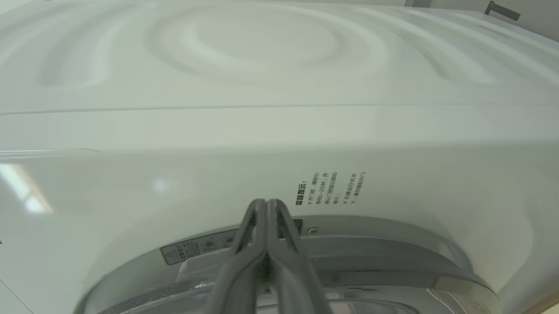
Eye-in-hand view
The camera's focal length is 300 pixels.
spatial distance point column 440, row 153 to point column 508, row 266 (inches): 7
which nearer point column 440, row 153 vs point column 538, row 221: point column 440, row 153
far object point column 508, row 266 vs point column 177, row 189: point column 508, row 266
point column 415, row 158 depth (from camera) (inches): 8
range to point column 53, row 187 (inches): 6
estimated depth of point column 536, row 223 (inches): 10
